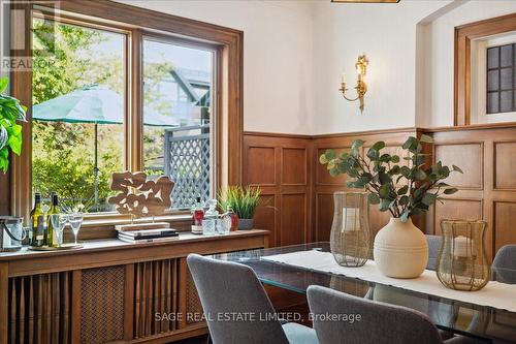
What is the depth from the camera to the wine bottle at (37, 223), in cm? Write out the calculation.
Edges: (37, 192), (37, 246)
True span parallel to the image plane ≈ 30.9 cm
Span in pixels = 246 - 192 = 54 px
Focal length ≈ 480 px
Distance = focal length * true span / span in pixels = 480 * 30.9 / 54 = 274.7 cm
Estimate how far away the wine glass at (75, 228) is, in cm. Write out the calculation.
Edges: (75, 212), (75, 244)
True span parallel to the image plane ≈ 19.0 cm
Span in pixels = 244 - 212 = 32 px
Distance = focal length * true span / span in pixels = 480 * 19.0 / 32 = 285.0 cm
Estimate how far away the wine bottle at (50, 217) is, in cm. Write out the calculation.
Edges: (55, 192), (51, 246)
True span parallel to the image plane ≈ 31.2 cm
Span in pixels = sqrt((55 - 51)^2 + (246 - 192)^2) = 54 px
Distance = focal length * true span / span in pixels = 480 * 31.2 / 54 = 277.3 cm
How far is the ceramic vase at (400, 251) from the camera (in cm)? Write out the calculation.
Edges: (399, 218), (399, 278)
True span parallel to the image plane ≈ 23.1 cm
Span in pixels = 278 - 218 = 60 px
Distance = focal length * true span / span in pixels = 480 * 23.1 / 60 = 184.8 cm
